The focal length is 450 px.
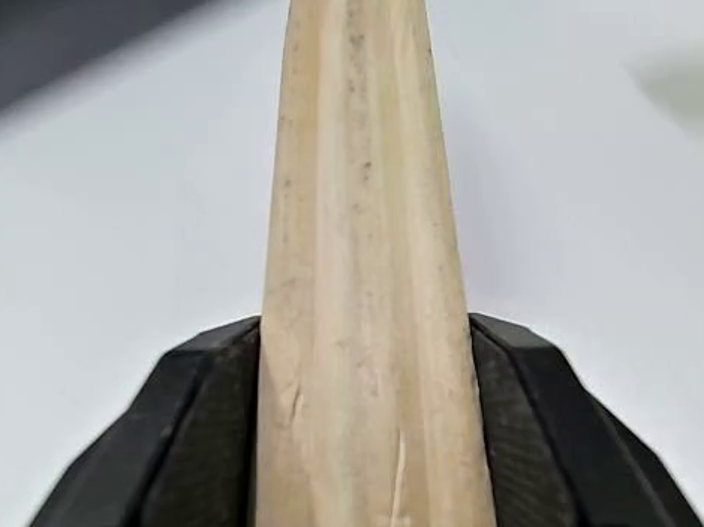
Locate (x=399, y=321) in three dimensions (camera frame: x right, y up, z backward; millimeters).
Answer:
(9, -11, -85)

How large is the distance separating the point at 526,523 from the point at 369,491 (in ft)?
0.08

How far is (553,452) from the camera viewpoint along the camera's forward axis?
53 mm

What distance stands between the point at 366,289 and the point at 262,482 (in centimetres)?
3.9

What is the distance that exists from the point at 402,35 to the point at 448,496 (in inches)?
4.55

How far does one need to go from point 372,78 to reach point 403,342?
0.07 meters

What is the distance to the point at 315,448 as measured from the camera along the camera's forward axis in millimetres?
74

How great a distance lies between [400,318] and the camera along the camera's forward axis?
0.09 m

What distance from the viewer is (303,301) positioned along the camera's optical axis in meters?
0.09

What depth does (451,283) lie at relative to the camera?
91 millimetres

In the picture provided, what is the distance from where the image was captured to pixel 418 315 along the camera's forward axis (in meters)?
0.09

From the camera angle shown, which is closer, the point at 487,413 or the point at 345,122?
the point at 487,413

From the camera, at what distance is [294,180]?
11.1 centimetres

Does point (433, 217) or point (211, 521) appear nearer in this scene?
point (211, 521)

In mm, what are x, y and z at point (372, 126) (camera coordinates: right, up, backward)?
(5, 33, -114)

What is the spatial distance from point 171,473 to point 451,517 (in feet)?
0.14

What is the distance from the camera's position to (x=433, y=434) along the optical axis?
73mm

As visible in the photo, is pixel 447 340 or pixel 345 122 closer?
pixel 447 340

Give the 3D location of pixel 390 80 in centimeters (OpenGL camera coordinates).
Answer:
(1.0, 4.6, -12.2)

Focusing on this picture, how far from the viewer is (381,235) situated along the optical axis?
0.10m

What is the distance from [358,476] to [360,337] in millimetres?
25
